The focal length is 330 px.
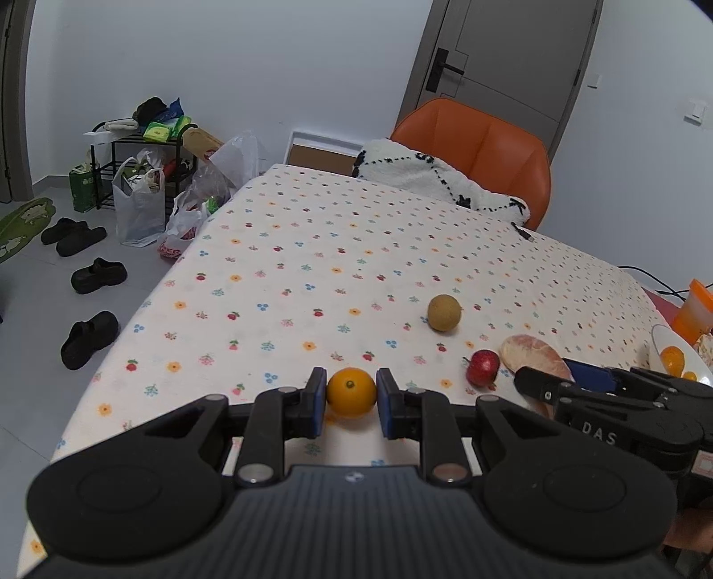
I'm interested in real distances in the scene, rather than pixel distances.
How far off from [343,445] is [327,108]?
1.587 m

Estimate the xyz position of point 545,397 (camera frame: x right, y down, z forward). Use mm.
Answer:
(118, 62, 175)

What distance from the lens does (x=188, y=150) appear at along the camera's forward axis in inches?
52.26

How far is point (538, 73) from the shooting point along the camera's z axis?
119.4 cm

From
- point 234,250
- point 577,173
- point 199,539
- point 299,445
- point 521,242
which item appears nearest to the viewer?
point 199,539

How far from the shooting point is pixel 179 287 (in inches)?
8.09

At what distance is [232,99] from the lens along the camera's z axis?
1347 millimetres

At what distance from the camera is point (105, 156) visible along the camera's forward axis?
1386 millimetres

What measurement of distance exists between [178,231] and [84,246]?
54.1 cm

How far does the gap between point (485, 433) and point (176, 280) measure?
8.29 inches

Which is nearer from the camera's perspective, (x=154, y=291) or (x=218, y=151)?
(x=154, y=291)

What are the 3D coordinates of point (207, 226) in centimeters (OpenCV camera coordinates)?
(-12.9, -6.3, 26.9)

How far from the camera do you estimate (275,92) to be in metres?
1.341

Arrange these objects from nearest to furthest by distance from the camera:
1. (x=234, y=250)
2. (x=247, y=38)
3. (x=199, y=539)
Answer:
(x=199, y=539) → (x=234, y=250) → (x=247, y=38)

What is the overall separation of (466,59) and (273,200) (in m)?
1.475

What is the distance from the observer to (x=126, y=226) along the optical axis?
4.127 feet

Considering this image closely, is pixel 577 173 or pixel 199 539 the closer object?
pixel 199 539

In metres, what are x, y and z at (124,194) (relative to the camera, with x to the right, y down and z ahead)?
(-1.022, -0.460, 1.171)

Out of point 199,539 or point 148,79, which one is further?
point 148,79

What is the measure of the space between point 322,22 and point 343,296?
5.068 ft

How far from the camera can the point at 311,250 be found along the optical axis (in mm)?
278

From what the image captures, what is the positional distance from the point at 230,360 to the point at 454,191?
74.8 cm

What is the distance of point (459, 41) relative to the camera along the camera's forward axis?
115.0cm
